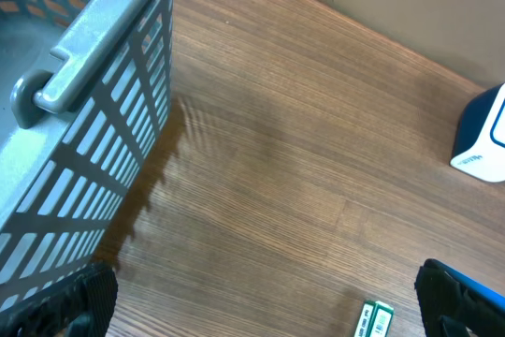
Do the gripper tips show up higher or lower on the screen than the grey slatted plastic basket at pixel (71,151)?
lower
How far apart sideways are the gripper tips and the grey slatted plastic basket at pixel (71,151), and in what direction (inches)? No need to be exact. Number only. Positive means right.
-4
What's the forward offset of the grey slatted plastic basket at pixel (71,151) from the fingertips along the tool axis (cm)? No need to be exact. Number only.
6
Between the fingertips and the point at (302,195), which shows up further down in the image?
the fingertips
